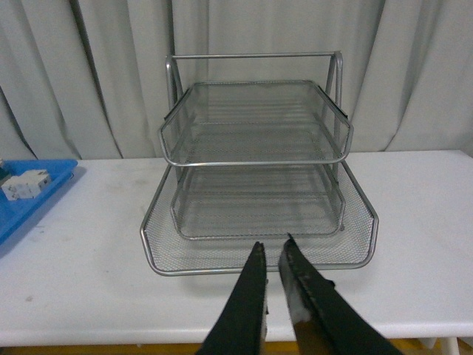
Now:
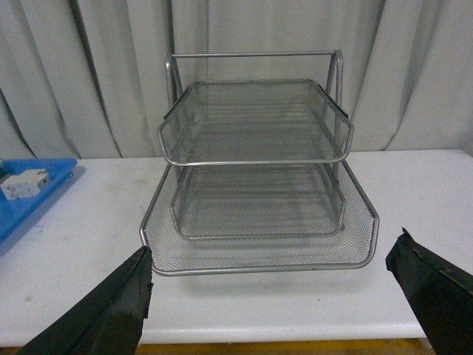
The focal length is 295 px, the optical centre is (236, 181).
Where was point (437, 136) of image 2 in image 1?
[437, 137]
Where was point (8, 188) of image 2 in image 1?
[9, 188]
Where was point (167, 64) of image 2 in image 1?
[167, 65]
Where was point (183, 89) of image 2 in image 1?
[184, 90]
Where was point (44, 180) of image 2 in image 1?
[45, 181]
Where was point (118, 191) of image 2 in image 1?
[119, 192]
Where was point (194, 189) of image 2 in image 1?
[194, 190]
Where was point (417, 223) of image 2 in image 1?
[416, 224]
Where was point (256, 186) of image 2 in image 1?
[256, 187]
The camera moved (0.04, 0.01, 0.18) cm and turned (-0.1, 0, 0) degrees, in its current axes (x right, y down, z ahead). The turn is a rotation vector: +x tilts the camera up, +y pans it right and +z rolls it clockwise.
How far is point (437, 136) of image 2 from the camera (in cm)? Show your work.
Match in image 1: (437, 137)
Lens distortion: small
Corrected for the turn = (437, 137) rotated by (0.1, 0, 0) degrees = (437, 136)
Disparity in x = 437 - 437 = 0 px, too small to triangulate
Estimated depth ≈ 69.7 cm
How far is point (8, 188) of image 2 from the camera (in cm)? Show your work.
Match in image 1: (9, 188)
Lens distortion: small
Corrected for the turn = (9, 188) rotated by (0.1, 0, 0) degrees = (9, 187)
Disparity in x = 9 - 8 = 1 px, too small to triangulate
Estimated depth ≈ 58.3 cm
